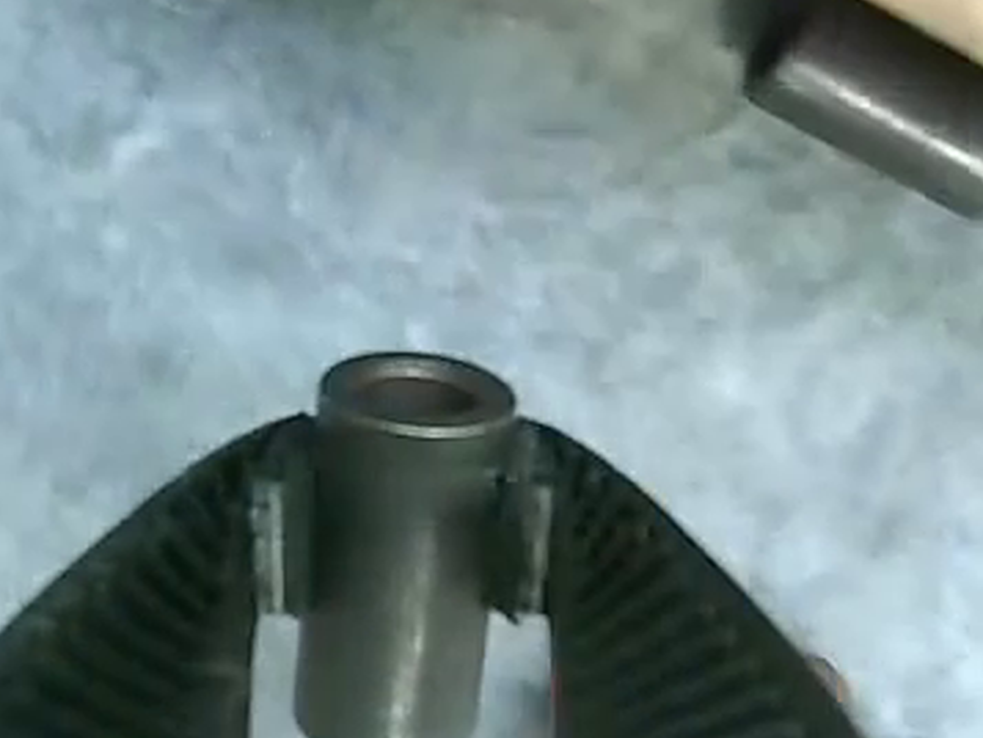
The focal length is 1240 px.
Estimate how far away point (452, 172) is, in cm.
15.8
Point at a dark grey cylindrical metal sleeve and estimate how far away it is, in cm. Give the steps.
Position in the image: (395, 634)
Edge pixels: (315, 551), (487, 573)
Apparent size = √((487 - 315)² + (573 - 551)²) = 173 px
True size ≈ 1.6 cm
Distance = focal length · true size / apparent size = 1240 · 1.6 / 173 = 11.5 cm
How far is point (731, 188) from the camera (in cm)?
15.8
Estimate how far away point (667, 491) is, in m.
0.175
